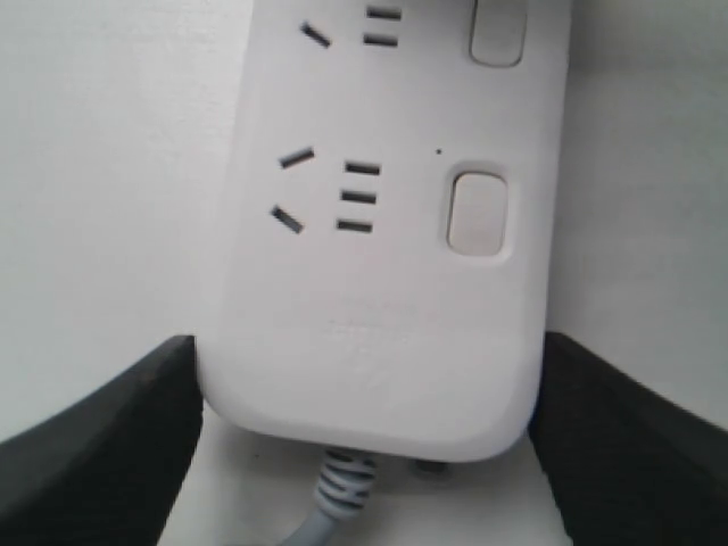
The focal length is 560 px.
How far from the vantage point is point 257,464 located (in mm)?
136

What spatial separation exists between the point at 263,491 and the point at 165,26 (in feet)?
0.41

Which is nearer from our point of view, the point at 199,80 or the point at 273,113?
the point at 273,113

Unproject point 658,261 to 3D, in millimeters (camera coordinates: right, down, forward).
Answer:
(75, 3, 144)

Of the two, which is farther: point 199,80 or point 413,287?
point 199,80

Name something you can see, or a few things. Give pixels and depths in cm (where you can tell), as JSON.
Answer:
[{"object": "grey cord", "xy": [338, 494]}, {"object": "switches", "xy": [477, 214], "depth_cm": 11.0}]

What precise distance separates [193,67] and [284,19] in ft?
0.15

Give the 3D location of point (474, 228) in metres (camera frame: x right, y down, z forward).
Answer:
(0.022, -0.004, 0.109)

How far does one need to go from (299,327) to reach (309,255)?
1.4 centimetres

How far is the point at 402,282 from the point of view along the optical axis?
10.7cm

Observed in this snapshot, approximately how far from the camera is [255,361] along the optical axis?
4.12 inches

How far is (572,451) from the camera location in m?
0.08

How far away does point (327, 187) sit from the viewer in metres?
0.11

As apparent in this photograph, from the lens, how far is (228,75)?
0.15 m

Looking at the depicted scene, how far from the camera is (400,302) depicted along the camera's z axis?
10.6 centimetres

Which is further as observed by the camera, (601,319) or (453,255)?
(601,319)

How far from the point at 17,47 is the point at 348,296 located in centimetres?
12.1

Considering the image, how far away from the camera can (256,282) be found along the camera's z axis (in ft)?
0.35
